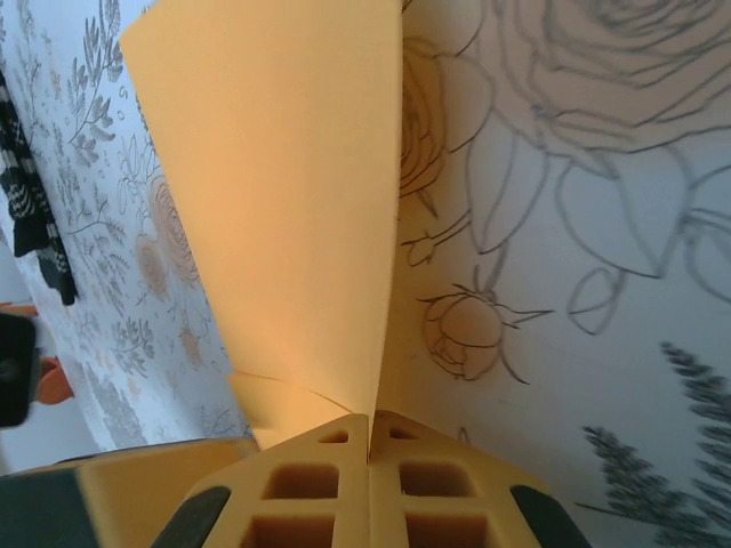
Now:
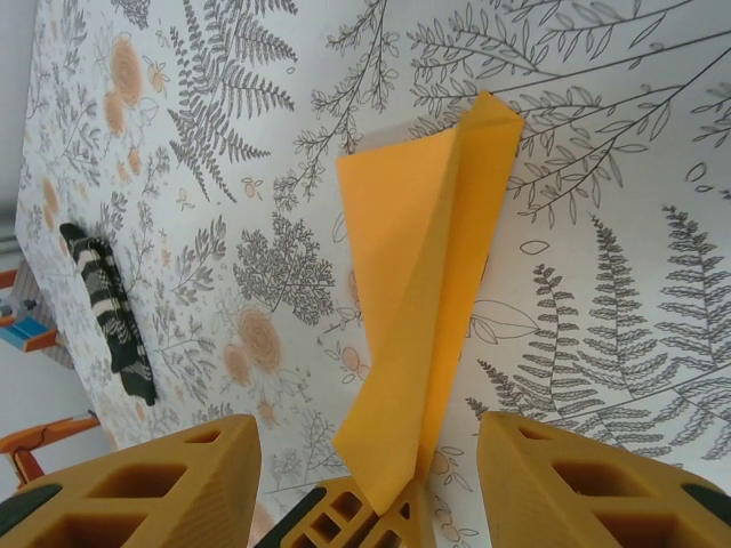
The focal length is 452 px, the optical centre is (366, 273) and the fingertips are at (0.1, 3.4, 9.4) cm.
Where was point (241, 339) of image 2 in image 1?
[154, 227]
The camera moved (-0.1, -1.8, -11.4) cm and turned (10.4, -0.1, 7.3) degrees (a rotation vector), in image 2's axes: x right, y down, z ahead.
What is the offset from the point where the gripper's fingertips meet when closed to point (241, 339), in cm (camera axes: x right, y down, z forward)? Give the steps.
Same point in image 1: (154, 227)
Lens distortion: small
With the camera's turn undone = (154, 227) rotated by (-10.4, 0.1, -7.3) degrees = (155, 336)
Disparity in x = 155 − 241 = -86 px
Pixels from centre = 155 − 366 = -211 px
Depth = (focal length × move right − pixels from centre × move ahead) / disparity = (452 × (-0.1) − (-211) × (-11.4)) / (-86) = (-45.2 − 2405.4) / (-86) = -2450.6 / (-86) = 28.5 cm
Right of the camera = (x − centre x) × depth / focal length = (241 − 366) × 28.5 / 452 = -7.9 cm
Down from the camera = (y − centre y) × depth / focal length = (339 − 273) × 28.5 / 452 = 4.2 cm
From the fingertips = (right, down, depth) − fingertips = (-7.9, 4.2, 28.5) − (0.1, 3.4, 9.4) = (-8.0, 0.8, 19.1) cm
If I closed now, would that point be between the fingertips? no
